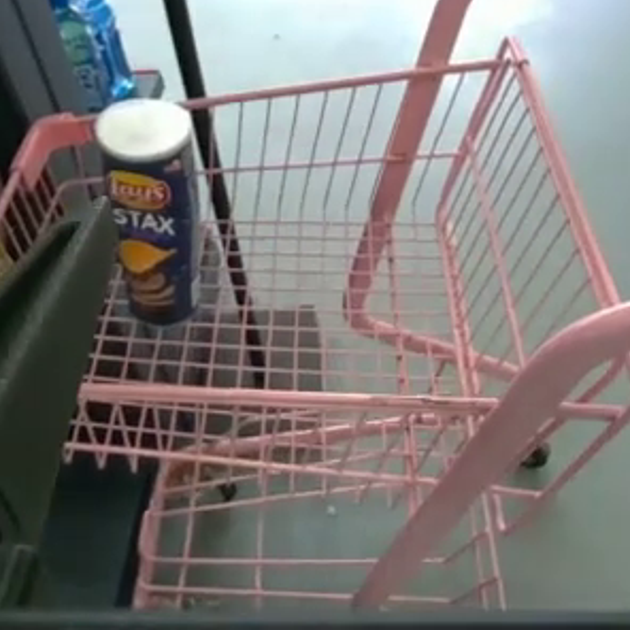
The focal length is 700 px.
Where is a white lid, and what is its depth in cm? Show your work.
Position in the image: (141, 126)
Opposite edges: (94, 129), (190, 129)
Apparent size = 190 - 94 = 96 px
Real size ~ 6.9 cm
Distance = focal length * real size / apparent size = 700 * 6.9 / 96 = 50.3 cm
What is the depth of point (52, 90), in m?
0.728
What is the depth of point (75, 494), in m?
1.007
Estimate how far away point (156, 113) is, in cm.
51.7
